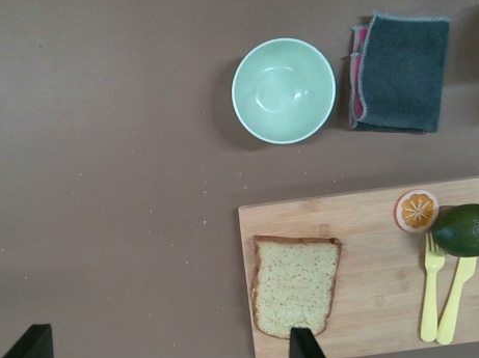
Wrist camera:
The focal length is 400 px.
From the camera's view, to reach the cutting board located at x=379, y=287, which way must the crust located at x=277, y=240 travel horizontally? right
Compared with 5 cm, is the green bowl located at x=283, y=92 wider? yes
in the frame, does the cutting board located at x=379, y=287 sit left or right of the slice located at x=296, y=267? right
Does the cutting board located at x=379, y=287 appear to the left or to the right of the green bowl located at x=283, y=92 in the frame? right
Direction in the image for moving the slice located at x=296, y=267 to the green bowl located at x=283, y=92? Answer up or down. up
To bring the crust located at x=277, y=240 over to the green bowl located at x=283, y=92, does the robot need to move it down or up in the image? up
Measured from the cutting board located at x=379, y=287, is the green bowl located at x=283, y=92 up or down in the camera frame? up
